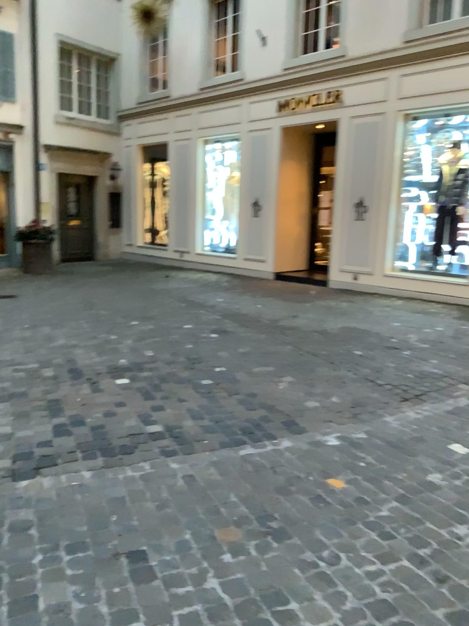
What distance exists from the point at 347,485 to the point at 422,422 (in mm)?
1058

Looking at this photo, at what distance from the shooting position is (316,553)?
2079 millimetres

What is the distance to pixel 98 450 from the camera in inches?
117

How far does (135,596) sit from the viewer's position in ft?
6.02

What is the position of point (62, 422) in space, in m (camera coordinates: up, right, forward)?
(-0.68, -1.05, 3.31)

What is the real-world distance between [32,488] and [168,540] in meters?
0.80

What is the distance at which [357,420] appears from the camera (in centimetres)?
348

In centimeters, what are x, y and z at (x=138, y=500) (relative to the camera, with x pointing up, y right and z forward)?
(-85, -44, 246)

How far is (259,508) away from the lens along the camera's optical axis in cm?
241

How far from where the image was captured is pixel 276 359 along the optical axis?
471 cm

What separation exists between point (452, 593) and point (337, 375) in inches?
101

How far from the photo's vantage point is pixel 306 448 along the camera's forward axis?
10.0ft

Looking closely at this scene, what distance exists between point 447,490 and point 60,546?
5.76 feet

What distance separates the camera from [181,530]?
87.3 inches

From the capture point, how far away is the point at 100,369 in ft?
14.2

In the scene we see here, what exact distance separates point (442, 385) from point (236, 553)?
2.69 metres

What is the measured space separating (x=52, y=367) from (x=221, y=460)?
2.04 meters

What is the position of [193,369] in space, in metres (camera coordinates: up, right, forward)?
(-0.47, -0.33, 4.40)
